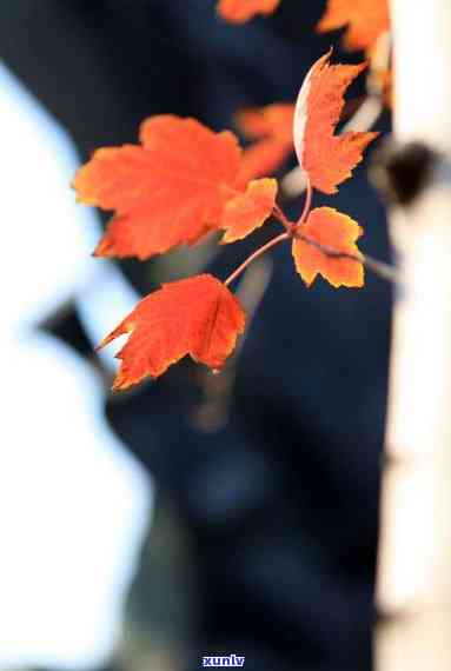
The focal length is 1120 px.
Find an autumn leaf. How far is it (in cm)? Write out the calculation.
Position in the image: (165, 186)
Endpoints: (80, 200), (240, 160)
Span in pixels = √((240 - 80)² + (200 - 160)²) = 165 px
Real span ≈ 5.5 cm
Distance from the camera = focal length · real span / span in pixels = 1120 · 5.5 / 165 = 37.3 cm
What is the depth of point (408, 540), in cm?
25.5
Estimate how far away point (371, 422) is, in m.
0.461
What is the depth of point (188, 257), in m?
0.451
